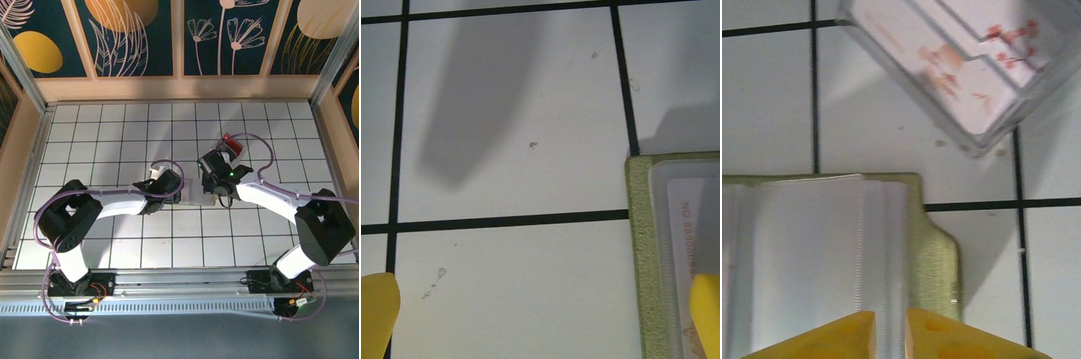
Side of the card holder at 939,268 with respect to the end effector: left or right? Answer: right
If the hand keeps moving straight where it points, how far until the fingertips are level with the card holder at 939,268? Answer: 2.5 in
